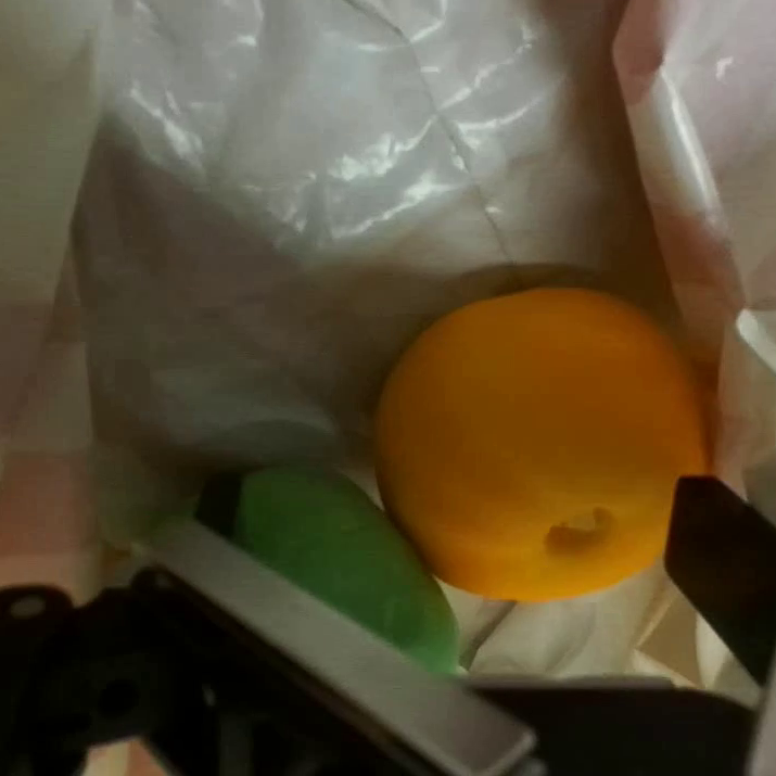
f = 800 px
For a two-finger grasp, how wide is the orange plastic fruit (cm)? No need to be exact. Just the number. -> 7
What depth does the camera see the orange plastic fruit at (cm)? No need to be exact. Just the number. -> 16
